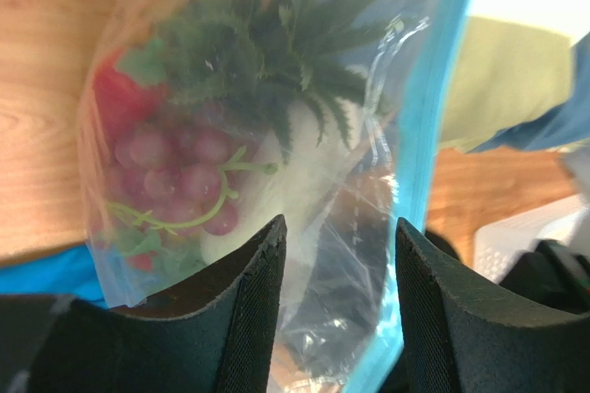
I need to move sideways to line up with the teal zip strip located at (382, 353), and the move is 0.019 m right.
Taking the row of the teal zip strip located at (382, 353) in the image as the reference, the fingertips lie above it.
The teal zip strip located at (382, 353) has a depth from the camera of 0.182 m.
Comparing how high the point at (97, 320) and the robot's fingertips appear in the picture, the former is lower.
